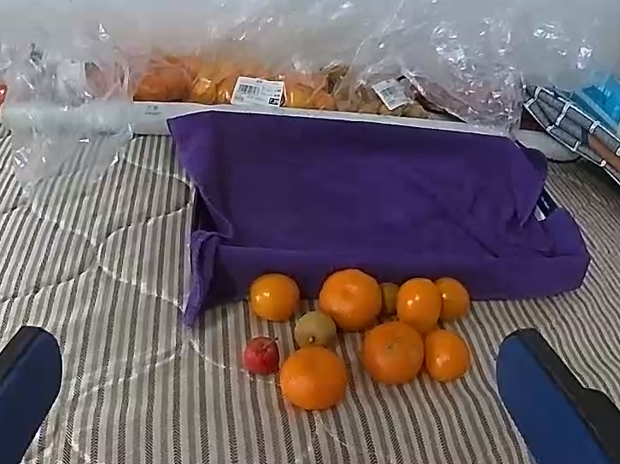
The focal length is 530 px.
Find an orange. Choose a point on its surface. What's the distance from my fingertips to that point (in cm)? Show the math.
Where the fingertips would meet: pixel (279, 317), depth ≈ 13.1 cm
Orange: pixel (353, 299), depth ≈ 33.9 cm
Forward = object depth - fingertip depth = 33.9 - 13.1 = 20.8 cm
Right of the fingertips ≈ 4.8 cm
Down from the fingertips ≈ 4.4 cm
Total distance = sqrt(forward^2 + right^2 + down^2) = sqrt(20.8^2 + 4.8^2 + 4.4^2) = 21.8 cm
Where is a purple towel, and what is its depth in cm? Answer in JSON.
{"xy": [305, 200], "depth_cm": 46.9}
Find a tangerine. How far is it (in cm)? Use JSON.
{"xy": [395, 354], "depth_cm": 30.8}
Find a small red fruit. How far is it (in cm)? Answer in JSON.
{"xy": [262, 354], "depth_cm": 31.4}
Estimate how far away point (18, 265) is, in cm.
37.1
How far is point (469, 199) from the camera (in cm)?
48.8
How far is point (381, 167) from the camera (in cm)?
52.4
